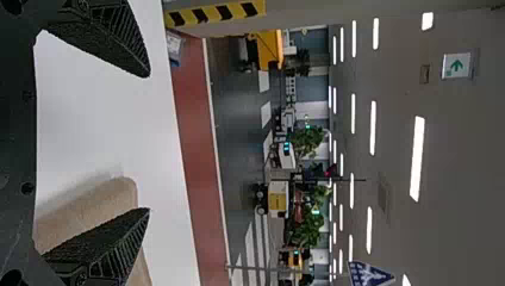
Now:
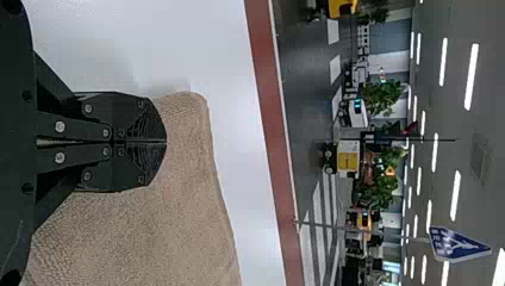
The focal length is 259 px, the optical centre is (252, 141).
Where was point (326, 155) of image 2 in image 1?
[258, 196]
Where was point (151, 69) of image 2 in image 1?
[90, 164]
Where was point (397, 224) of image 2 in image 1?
[325, 260]
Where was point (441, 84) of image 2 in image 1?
[352, 131]
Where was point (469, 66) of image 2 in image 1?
[371, 118]
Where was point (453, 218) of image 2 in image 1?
[369, 251]
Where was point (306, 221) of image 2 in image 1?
[239, 265]
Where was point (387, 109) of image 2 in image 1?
[312, 151]
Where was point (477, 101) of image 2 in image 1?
[379, 148]
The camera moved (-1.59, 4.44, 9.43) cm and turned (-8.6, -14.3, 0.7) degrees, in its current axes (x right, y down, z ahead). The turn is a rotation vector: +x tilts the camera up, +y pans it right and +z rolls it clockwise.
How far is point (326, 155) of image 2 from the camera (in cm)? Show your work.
In image 1: (258, 196)
Lens distortion: small
Corrected for the turn = (258, 196) rotated by (8.6, 14.3, -0.7) degrees = (324, 157)
Shift in x = 324 - 326 = -2 px, too small to triangulate
Depth by eye ≈ 537.4 cm
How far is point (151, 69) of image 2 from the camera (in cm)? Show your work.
In image 1: (90, 164)
Lens distortion: small
Corrected for the turn = (90, 164) rotated by (8.6, 14.3, -0.7) degrees = (170, 126)
Shift in y = 126 - 69 = 57 px
Pixels from centre = 126 - 141 = -15 px
Depth = (focal length · move down - pixels from centre · move ahead) / shift = (259 · 4.44 - (-15) · 9.43) / 57 = (1149.96 - (-141.45)) / 57 = 1291.41 / 57 = 22.7 cm
